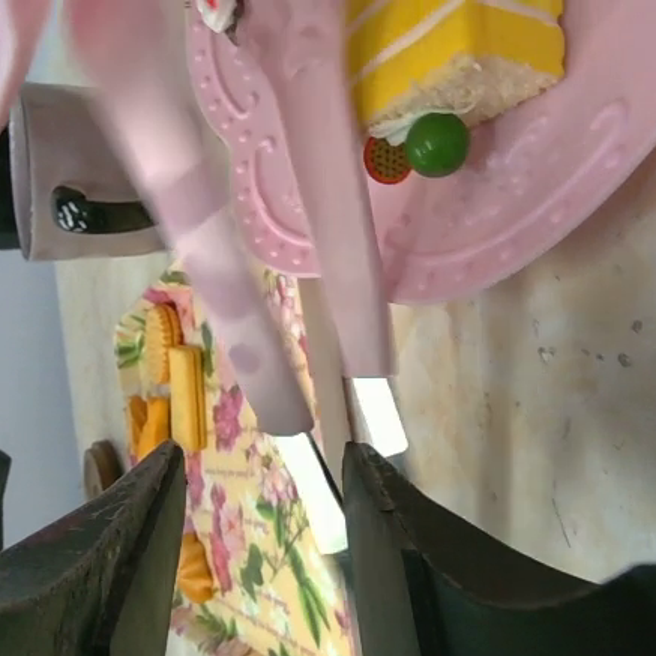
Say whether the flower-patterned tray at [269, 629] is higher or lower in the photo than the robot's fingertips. Lower.
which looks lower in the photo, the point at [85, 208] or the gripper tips The gripper tips.
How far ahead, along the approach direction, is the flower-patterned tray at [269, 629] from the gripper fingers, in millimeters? Approximately 23 mm.
